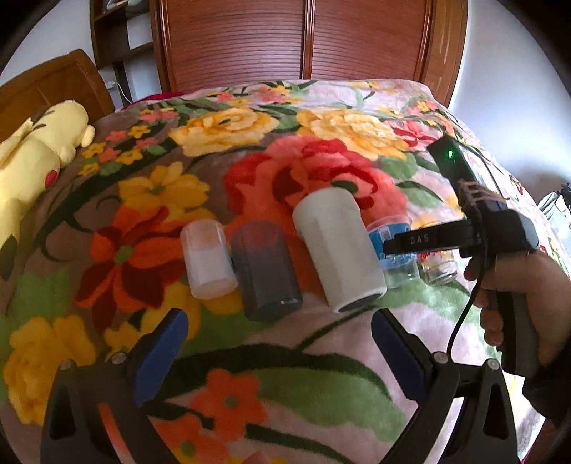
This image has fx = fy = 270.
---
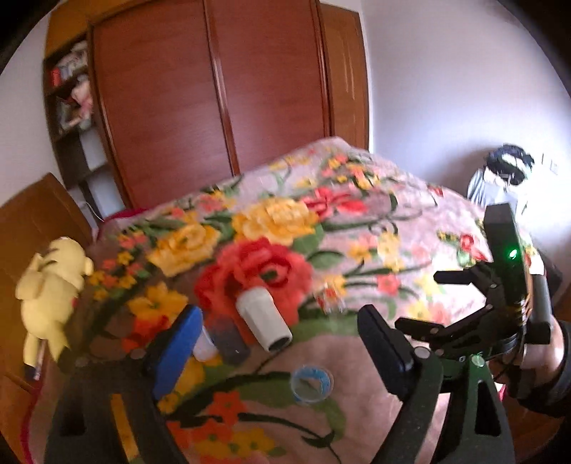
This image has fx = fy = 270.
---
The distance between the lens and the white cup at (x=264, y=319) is 481 mm.
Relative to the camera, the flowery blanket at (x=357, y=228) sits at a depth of 816 mm.
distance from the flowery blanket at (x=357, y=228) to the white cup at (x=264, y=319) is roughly 495 mm
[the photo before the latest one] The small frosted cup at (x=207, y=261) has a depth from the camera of 225 mm.
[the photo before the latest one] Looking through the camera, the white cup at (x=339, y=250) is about 222 mm away.
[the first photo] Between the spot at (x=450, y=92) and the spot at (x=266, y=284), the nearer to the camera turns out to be the spot at (x=266, y=284).
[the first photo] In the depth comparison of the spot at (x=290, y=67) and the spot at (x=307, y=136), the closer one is the spot at (x=307, y=136).
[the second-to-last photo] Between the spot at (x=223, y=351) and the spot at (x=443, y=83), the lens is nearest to the spot at (x=223, y=351).
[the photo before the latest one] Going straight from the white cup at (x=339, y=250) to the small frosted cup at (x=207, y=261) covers 125 mm.
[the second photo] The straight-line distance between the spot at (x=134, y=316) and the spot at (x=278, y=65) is 1376 mm.
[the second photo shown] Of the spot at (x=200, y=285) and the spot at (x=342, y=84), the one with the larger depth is the spot at (x=342, y=84).
